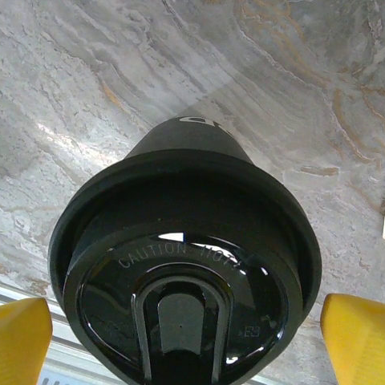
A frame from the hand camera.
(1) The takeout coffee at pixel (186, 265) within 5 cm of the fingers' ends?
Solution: Yep.
